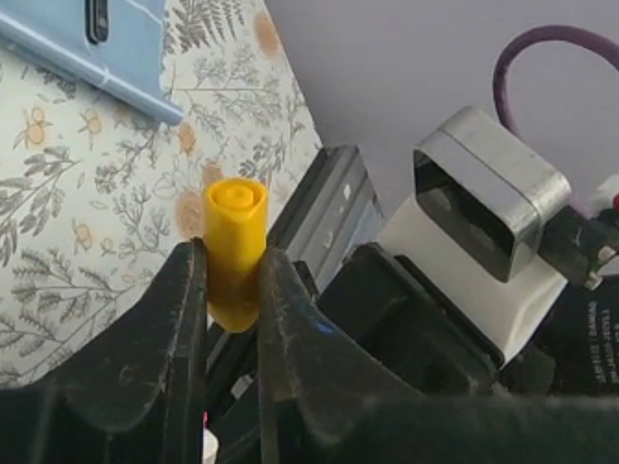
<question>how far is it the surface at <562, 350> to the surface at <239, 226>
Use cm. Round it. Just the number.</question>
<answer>19</answer>
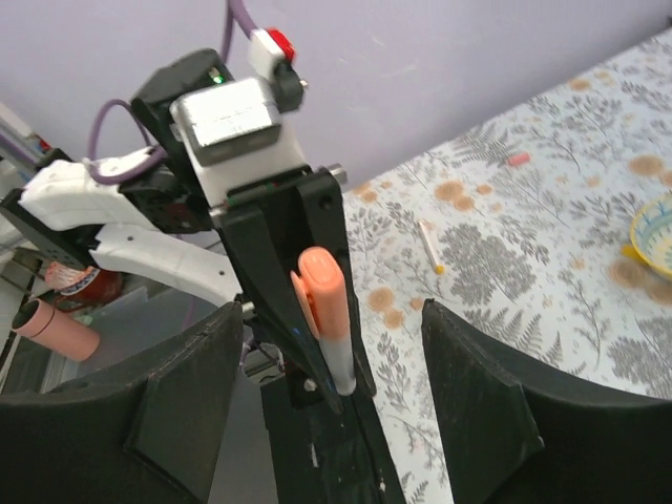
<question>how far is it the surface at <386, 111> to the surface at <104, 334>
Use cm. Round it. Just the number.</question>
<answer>68</answer>
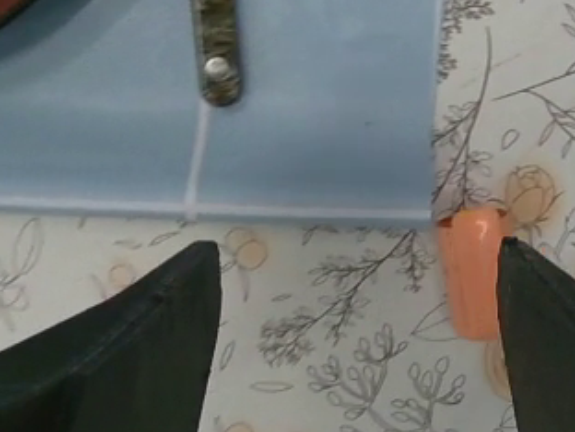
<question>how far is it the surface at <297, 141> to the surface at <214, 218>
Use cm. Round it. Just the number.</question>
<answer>3</answer>
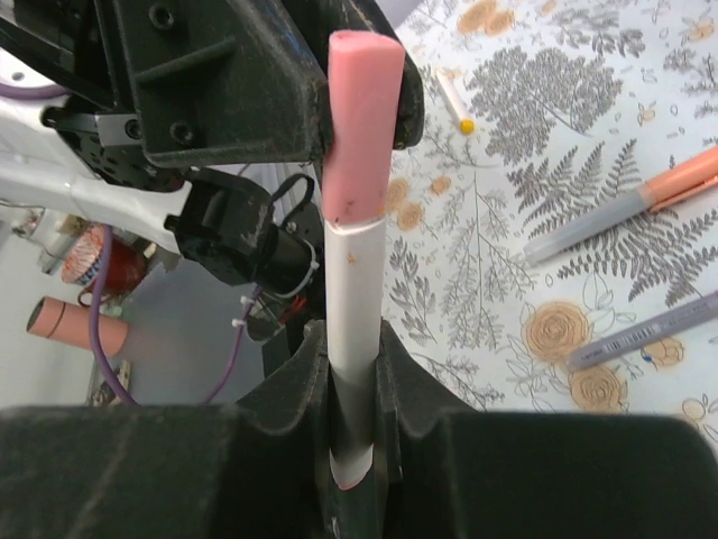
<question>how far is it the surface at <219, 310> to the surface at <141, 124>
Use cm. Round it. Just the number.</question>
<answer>48</answer>
